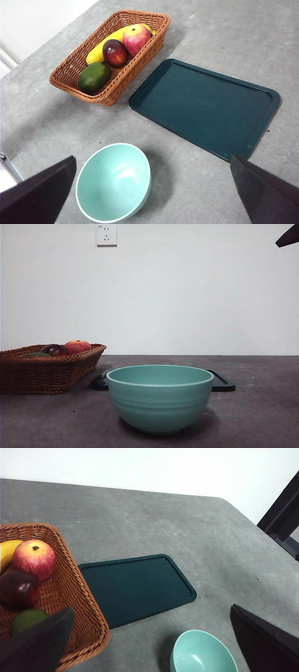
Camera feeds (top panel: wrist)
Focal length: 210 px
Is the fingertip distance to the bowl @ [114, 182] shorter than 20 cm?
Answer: no
